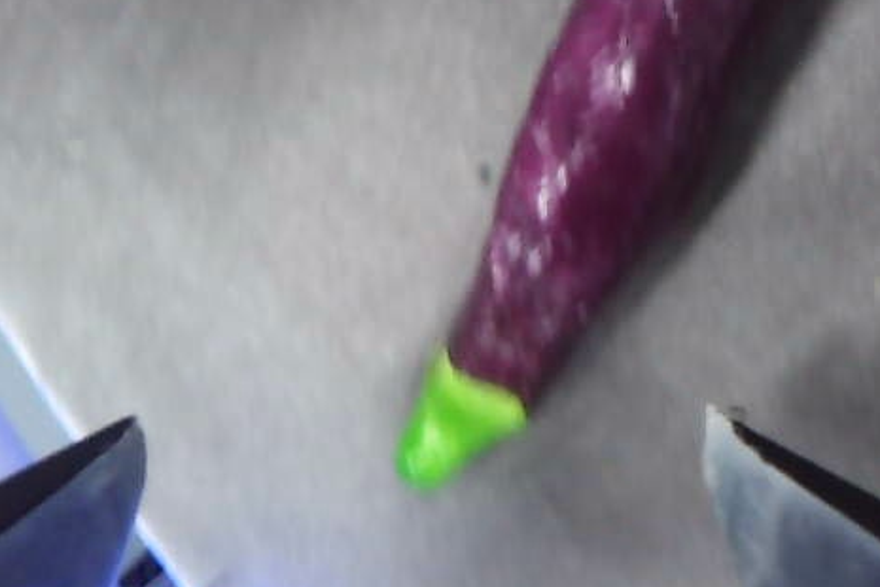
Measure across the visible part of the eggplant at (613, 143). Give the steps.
Physical size ≈ 3.1 cm
Opposite edges: (528, 105), (687, 177)
Size in the image = √((687 − 528)² + (177 − 105)²) = 175 px
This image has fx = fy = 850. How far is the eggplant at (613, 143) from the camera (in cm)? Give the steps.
Depth = focal length × physical size ÷ size in the image = 850 × 3.1 ÷ 175 = 15.1 cm
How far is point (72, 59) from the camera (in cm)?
20.9
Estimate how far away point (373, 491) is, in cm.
18.4
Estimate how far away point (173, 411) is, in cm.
19.6
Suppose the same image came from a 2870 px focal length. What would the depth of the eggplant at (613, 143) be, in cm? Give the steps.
Depth = focal length × physical size ÷ size in the image = 2870 × 3.1 ÷ 175 = 50.8 cm
